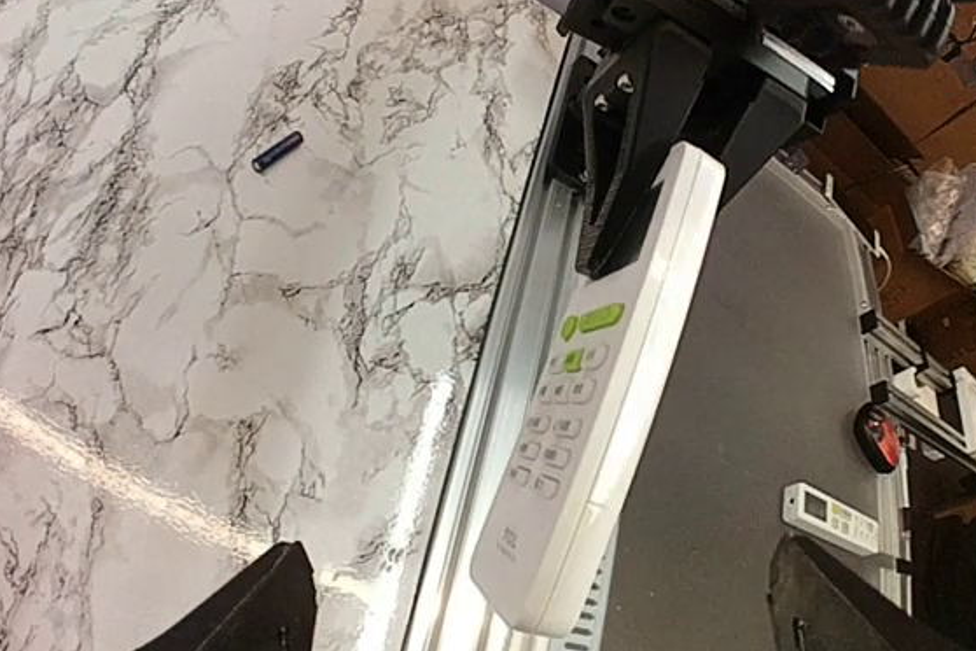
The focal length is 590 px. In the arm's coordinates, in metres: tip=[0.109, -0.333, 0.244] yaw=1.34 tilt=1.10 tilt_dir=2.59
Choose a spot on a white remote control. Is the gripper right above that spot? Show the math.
White remote control: at (592, 408)
Going straight down, the gripper lands at: (312, 594)
Gap right in the image ≈ 0.025 m
Gap up in the image ≈ 0.043 m
Image right, in the arm's axes = (cos(yaw), sin(yaw)) = (cos(1.34), sin(1.34)) = (0.229, 0.973)
Image up, in the arm's axes = (-sin(yaw), cos(yaw)) = (-0.973, 0.229)
Move = gap right * image right + gap up * image up = 0.025 * (0.229, 0.973) + 0.043 * (-0.973, 0.229) = (-0.036, 0.034) m
Target = tip + move = (0.109, -0.333) + (-0.036, 0.034) = (0.073, -0.299) m
Length of the move = sqrt((-0.036)^2 + 0.034^2) = 0.050 m
Lined up (within 0.02 m)? 0.050 >= 0.02, so no
